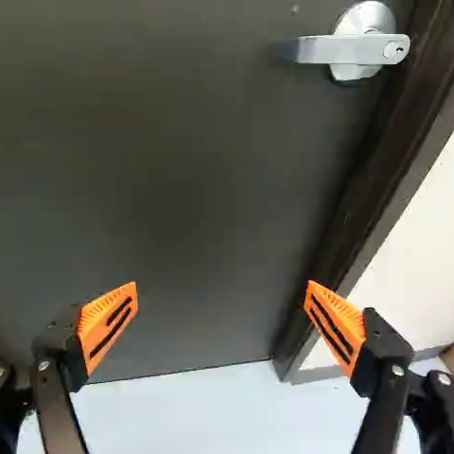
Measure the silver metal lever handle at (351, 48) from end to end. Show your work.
Actual span ≈ 12.7 cm
Edges: (289, 48), (409, 48)
Span in pixels = 409 − 289 = 120 px
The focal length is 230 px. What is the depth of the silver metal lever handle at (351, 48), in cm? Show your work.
Distance from the camera = focal length × actual span ÷ span in pixels = 230 × 12.7 ÷ 120 = 24.3 cm
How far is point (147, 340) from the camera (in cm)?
69.9
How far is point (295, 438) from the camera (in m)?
0.755
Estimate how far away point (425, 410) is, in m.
0.101
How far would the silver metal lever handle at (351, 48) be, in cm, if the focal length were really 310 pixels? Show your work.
Distance from the camera = focal length × actual span ÷ span in pixels = 310 × 12.7 ÷ 120 = 32.8 cm
